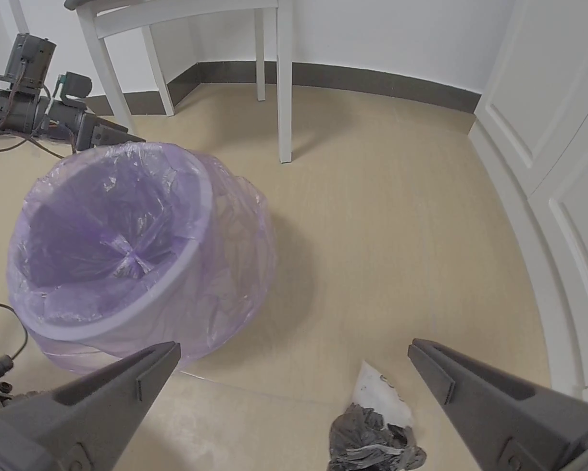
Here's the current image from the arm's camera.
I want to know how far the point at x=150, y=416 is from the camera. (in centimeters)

28.7cm

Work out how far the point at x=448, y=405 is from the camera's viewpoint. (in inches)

2.7in

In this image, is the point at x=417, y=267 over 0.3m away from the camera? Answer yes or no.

Yes

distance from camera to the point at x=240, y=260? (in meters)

0.238m

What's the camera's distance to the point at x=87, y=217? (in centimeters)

24.9cm

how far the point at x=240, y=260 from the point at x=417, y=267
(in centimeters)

34.7cm

